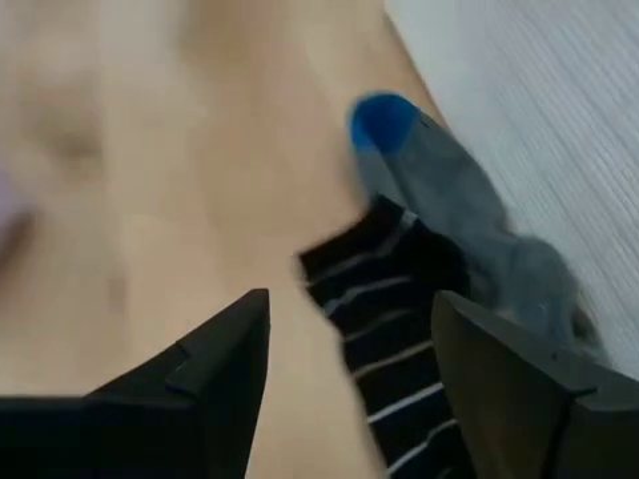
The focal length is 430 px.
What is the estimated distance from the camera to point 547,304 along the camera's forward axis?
0.643ft

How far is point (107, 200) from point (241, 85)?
0.372 ft

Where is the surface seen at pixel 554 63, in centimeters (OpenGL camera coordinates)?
(10.1, 7.6, -18.6)

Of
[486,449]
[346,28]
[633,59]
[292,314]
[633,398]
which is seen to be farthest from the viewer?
[346,28]

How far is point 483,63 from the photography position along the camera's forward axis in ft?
0.76

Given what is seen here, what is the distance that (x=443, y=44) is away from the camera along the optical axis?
263 mm

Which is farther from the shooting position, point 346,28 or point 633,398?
point 346,28

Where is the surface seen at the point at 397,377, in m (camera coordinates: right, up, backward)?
(0.036, -0.064, -0.201)

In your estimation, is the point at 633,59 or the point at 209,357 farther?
the point at 633,59

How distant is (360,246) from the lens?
230 millimetres

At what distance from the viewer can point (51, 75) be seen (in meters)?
0.27

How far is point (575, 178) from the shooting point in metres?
0.19

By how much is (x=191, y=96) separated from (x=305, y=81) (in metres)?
0.07

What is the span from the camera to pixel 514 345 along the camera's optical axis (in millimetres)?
74

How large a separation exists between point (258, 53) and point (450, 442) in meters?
0.26

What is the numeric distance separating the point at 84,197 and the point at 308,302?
0.13 meters

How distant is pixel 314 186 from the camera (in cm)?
25.1

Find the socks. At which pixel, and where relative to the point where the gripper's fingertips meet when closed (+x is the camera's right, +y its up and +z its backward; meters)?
[422,288], offset (0.043, -0.006, -0.111)
